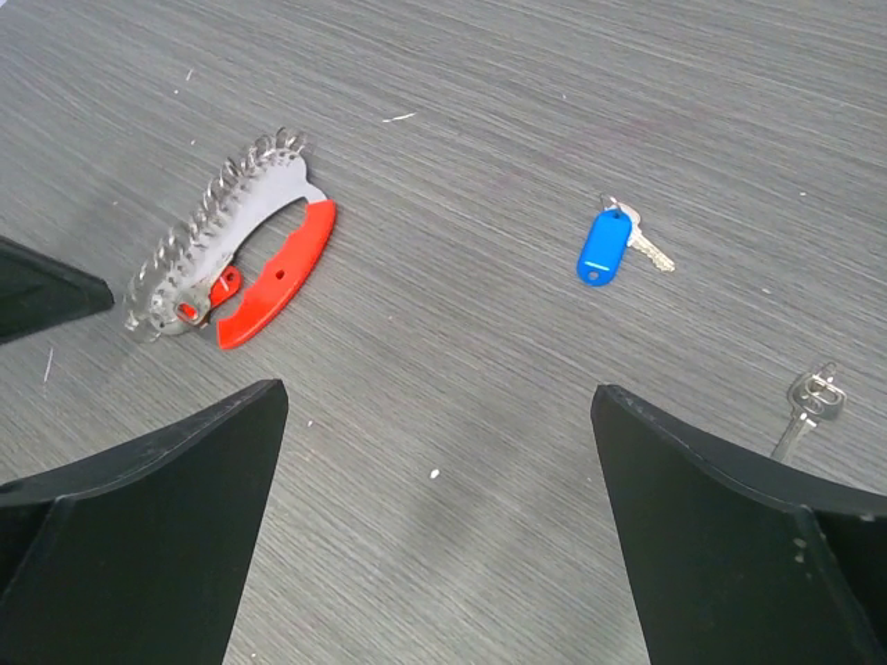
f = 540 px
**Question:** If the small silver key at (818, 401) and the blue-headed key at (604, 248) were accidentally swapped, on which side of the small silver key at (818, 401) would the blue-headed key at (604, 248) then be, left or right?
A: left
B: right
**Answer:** B

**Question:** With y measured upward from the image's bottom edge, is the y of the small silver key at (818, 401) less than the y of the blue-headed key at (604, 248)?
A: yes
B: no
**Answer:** A

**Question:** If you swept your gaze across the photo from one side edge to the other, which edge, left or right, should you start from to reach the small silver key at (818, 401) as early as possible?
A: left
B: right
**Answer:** B

